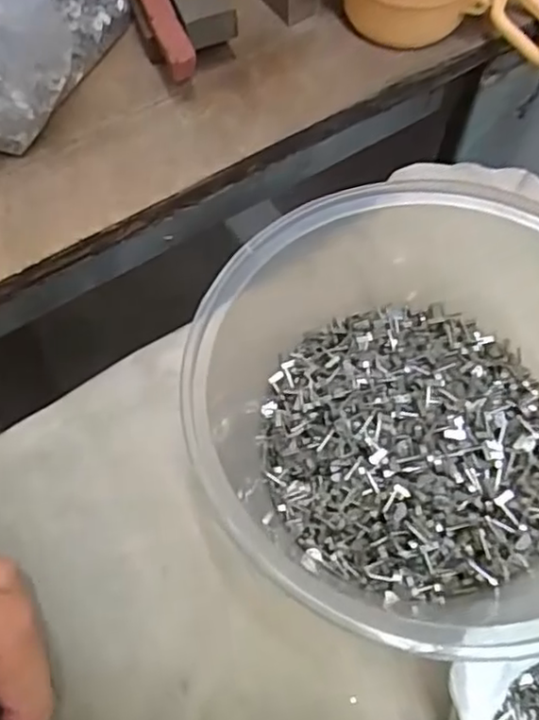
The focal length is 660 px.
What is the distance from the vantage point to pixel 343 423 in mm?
233

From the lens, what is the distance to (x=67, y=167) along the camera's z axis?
0.937 feet

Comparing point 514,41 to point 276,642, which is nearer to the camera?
point 276,642

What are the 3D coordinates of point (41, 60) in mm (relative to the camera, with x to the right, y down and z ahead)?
(-100, -130, 275)

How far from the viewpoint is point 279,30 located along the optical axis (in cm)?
31.3

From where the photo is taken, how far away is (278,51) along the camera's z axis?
0.31 m

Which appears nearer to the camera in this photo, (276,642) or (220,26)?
(276,642)

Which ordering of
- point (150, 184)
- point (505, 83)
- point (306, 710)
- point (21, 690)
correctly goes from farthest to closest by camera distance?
point (505, 83)
point (150, 184)
point (306, 710)
point (21, 690)

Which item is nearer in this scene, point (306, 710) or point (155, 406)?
point (306, 710)

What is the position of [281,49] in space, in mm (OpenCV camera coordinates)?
(6, -150, 311)

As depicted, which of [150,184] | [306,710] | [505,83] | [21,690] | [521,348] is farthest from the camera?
[505,83]

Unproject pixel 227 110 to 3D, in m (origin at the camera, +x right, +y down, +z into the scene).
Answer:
(-0.019, -0.116, 0.299)

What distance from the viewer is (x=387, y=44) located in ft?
1.01

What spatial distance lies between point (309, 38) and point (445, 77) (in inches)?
2.66

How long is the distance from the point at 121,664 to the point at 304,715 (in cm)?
6.2

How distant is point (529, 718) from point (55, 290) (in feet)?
0.82

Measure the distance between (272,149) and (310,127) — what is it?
2.1cm

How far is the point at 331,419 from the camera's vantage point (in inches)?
9.25

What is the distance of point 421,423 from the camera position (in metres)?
0.23

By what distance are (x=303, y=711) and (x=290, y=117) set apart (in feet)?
0.76

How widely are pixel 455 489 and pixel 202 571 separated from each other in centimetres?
9.0

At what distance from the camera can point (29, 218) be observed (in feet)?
0.90

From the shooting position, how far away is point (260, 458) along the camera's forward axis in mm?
248
